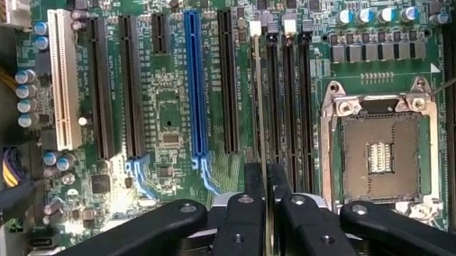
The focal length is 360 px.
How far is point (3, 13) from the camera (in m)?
0.201
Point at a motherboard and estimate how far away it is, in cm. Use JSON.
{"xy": [179, 65], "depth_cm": 23.0}
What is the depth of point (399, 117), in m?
0.229
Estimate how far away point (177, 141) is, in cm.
23.1
